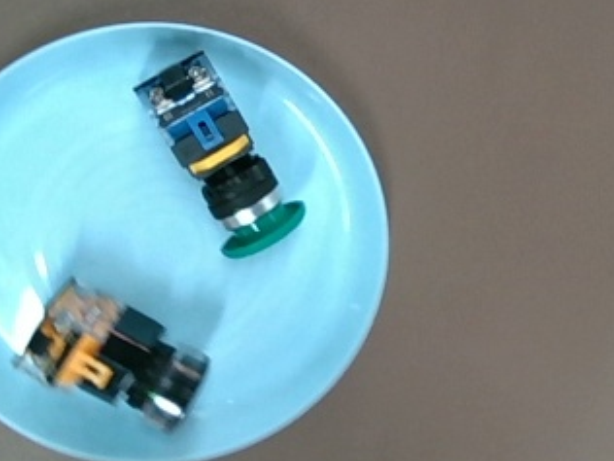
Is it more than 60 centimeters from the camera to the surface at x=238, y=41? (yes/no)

No

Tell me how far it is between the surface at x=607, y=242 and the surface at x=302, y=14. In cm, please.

18.9 centimeters

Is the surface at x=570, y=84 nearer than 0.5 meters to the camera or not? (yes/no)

Yes

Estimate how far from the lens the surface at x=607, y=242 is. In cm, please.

36.8 centimeters

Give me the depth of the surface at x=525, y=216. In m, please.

0.356 meters

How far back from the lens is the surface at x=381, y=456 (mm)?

375 millimeters

